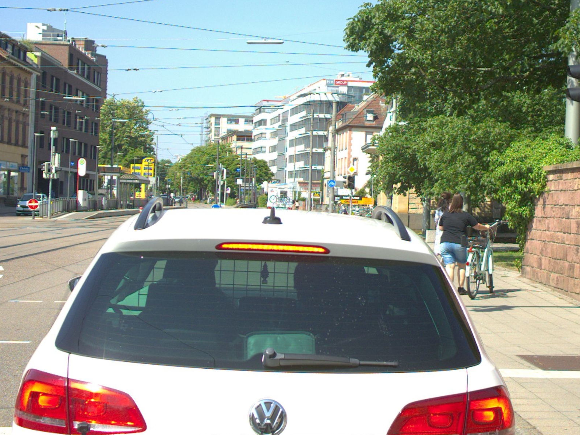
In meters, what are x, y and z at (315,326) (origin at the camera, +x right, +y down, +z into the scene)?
(0.08, 0.33, 3.84)

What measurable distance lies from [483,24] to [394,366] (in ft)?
74.6

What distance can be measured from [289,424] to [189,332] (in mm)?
402

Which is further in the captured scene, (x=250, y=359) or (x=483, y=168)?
(x=483, y=168)

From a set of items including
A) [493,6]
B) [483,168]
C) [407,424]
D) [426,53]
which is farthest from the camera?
[483,168]

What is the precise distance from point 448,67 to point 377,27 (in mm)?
2350

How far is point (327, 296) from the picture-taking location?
147 inches

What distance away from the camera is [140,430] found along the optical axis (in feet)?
12.4

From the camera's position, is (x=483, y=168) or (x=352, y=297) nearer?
(x=352, y=297)

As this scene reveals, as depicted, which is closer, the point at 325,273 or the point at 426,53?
the point at 325,273

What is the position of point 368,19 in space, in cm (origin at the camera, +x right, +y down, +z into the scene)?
(176, -439, 2780)

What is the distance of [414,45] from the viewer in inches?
1023

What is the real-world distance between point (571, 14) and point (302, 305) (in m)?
23.4

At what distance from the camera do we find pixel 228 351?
12.4 feet

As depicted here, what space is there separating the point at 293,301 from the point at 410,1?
74.8 ft

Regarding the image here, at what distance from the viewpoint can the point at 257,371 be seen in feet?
12.6

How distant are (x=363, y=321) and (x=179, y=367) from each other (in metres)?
0.59

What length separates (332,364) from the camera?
3.65 metres

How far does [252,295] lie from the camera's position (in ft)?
12.6

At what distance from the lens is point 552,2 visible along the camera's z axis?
25.6m

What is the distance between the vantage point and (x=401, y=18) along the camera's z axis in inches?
1027

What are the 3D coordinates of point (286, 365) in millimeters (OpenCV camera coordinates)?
(-11, 449, 3812)

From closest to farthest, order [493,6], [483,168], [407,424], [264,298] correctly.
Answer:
[407,424] → [264,298] → [493,6] → [483,168]
